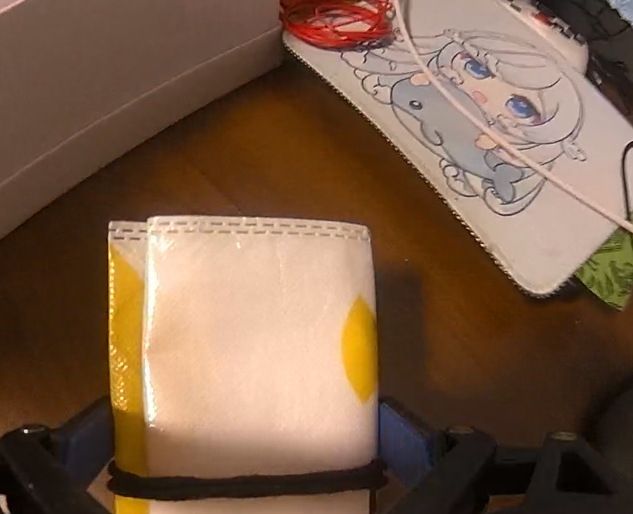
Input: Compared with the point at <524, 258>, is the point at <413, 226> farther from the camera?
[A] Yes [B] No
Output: [A] Yes
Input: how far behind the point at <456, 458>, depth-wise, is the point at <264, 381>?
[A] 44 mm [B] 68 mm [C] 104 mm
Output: [A] 44 mm
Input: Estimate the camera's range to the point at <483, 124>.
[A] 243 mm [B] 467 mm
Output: [A] 243 mm
